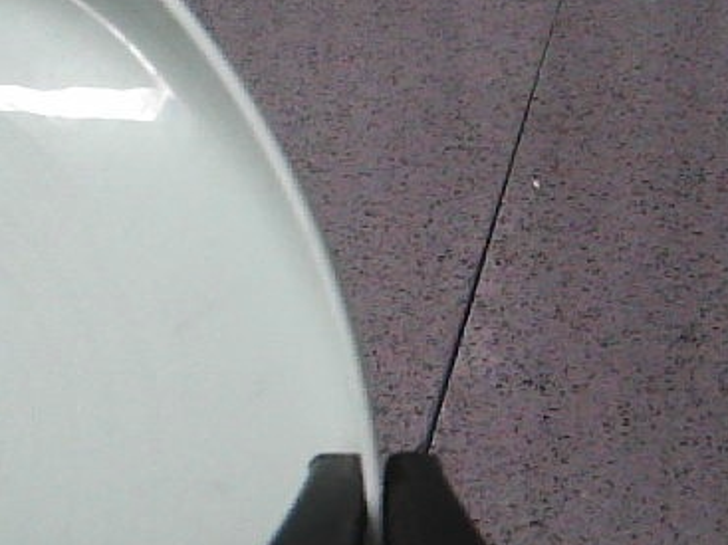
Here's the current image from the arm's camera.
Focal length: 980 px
Which is the more distant of the spot at (x=687, y=401) and the plate at (x=2, y=393)?
=> The spot at (x=687, y=401), I'd say.
how far past the spot at (x=209, y=444) is the spot at (x=403, y=179), depth-wise
=> The spot at (x=403, y=179) is farther by 12.3 inches.
the depth at the spot at (x=8, y=46)?
=> It's roughly 5.6 inches from the lens.
Which is farther from the spot the photo was taken from, the spot at (x=538, y=290) or the spot at (x=479, y=484)?
=> The spot at (x=538, y=290) is the more distant one.
Estimate depth: the spot at (x=401, y=357).
=> About 14.5 inches.
The spot at (x=403, y=179) and the spot at (x=8, y=46): distance?
=> Just about 12.4 inches.
